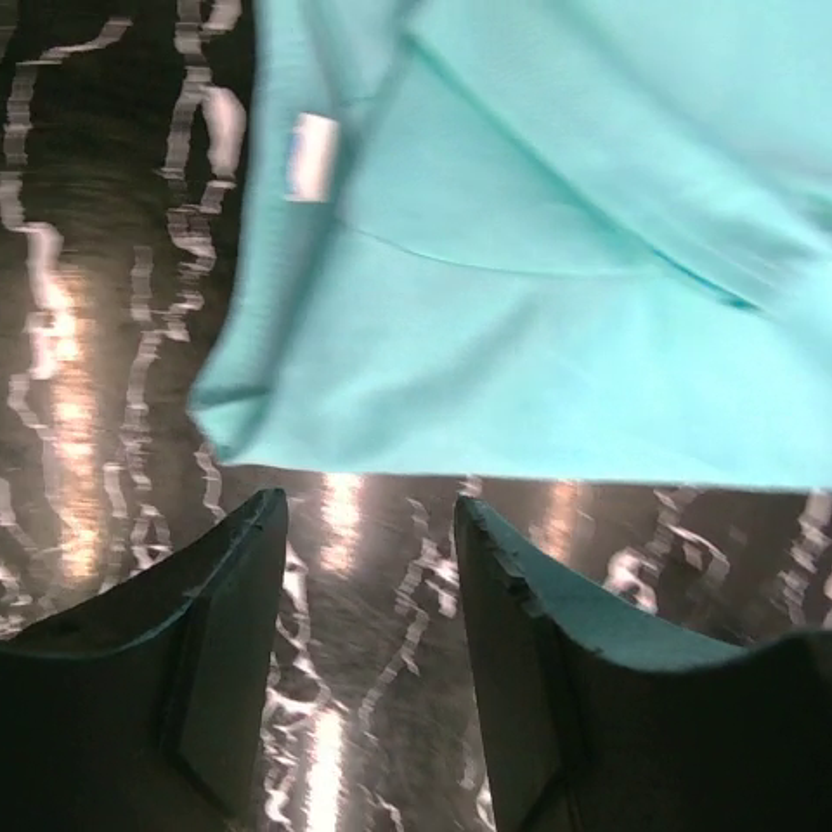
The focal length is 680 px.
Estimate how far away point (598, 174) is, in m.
0.231
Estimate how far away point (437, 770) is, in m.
0.324
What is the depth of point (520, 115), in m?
0.221
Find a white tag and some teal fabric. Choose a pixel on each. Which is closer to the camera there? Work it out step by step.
White tag: at (316, 130), depth ≈ 21.5 cm
Teal fabric: at (621, 238), depth ≈ 24.0 cm
Depths: 21.5 < 24.0
Answer: white tag
